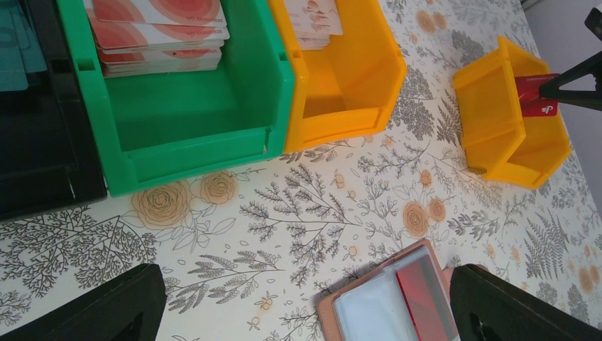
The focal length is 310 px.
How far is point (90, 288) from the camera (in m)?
0.19
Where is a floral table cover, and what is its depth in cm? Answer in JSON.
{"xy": [264, 232], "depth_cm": 25.2}
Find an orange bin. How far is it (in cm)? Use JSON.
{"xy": [350, 74], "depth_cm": 31.4}
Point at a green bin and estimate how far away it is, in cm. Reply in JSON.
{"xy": [184, 124], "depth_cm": 24.1}
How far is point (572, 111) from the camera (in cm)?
66.2
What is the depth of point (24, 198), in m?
0.15
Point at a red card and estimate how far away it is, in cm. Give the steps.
Position in the image: (538, 106)
Edge pixels: (536, 75), (538, 115)
Size in the image = sqrt((538 - 536)**2 + (115 - 75)**2) = 40 px
True size ~ 5.1 cm
Distance = focal length * true size / size in the image = 310 * 5.1 / 40 = 39.5 cm
